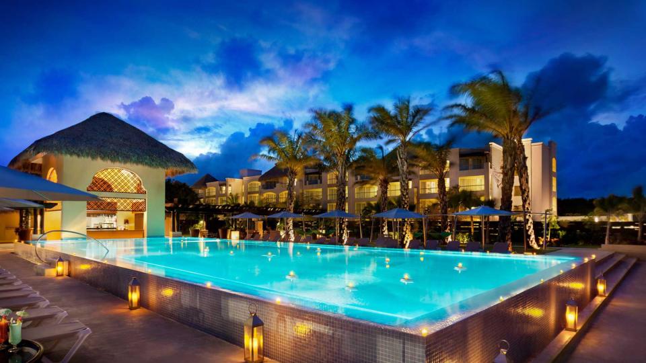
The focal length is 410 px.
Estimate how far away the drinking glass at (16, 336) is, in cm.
326.8
